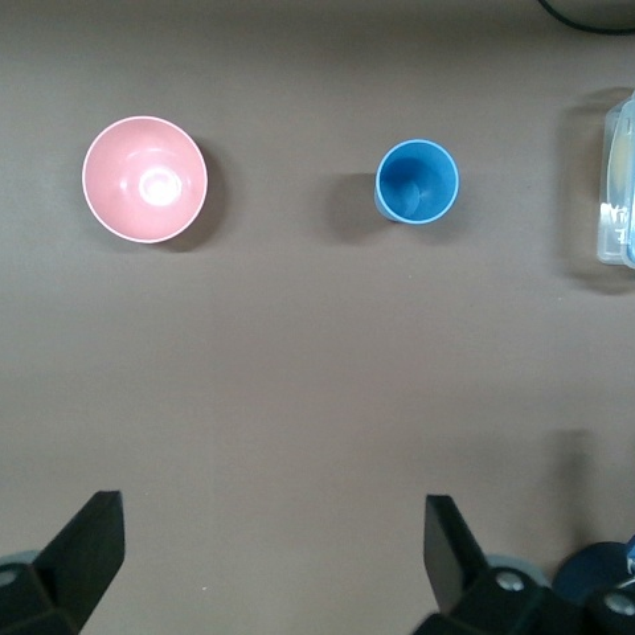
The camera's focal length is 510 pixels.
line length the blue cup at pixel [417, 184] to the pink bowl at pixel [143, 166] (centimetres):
31.8
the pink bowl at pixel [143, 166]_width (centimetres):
13.3
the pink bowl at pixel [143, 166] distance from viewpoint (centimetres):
58.5
